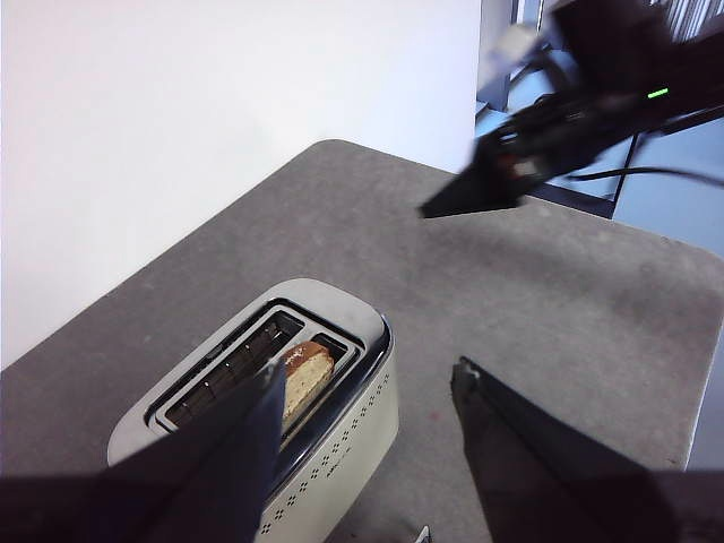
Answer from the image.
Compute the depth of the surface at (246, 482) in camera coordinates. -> about 9.8 centimeters
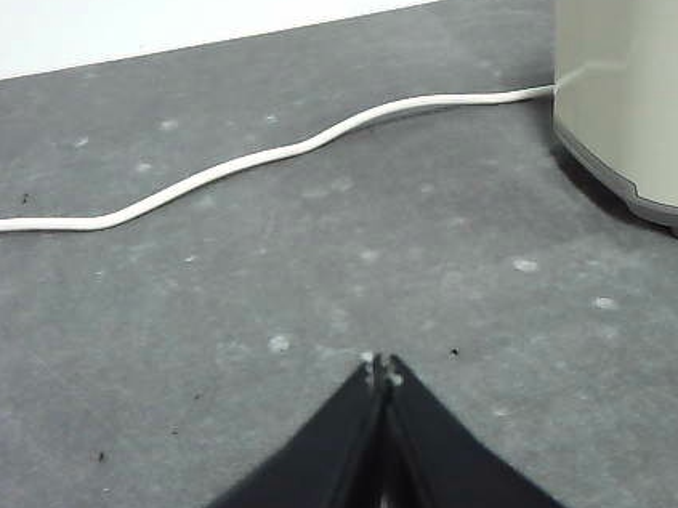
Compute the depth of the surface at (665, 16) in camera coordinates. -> about 29.3 centimeters
